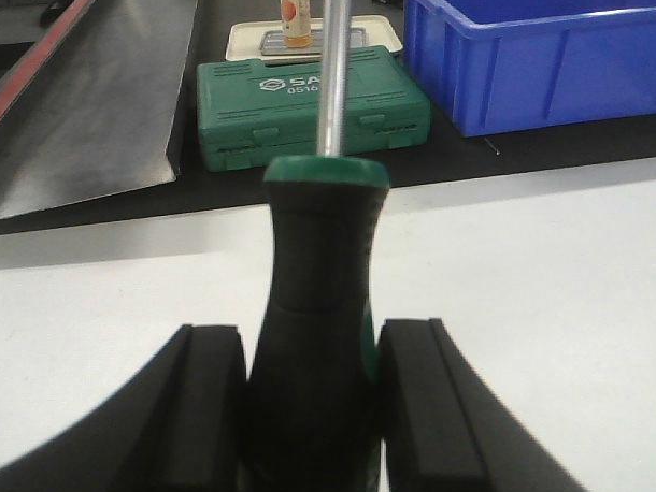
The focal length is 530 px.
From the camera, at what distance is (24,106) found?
36.34 inches

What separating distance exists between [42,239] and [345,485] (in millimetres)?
742

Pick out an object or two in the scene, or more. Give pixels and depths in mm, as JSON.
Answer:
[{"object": "white desk", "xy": [538, 269], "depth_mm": 652}]

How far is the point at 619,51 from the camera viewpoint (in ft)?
2.531

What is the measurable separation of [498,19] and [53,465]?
1.141 metres

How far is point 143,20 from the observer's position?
4.348 feet

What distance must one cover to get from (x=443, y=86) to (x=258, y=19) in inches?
28.17

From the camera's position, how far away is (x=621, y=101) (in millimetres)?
831

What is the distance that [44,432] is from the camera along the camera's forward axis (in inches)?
19.59

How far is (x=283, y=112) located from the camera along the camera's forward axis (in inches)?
30.05

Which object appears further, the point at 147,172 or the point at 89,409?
the point at 147,172

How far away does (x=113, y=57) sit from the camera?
1122 millimetres

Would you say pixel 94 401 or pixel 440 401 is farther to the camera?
pixel 94 401

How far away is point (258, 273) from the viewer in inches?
26.04

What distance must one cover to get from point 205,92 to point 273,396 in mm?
785

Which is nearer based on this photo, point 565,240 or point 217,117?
point 565,240

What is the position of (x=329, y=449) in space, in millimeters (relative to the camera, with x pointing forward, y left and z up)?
(109, 0, -41)

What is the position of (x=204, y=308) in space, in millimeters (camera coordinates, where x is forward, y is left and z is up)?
(617, 143, -73)
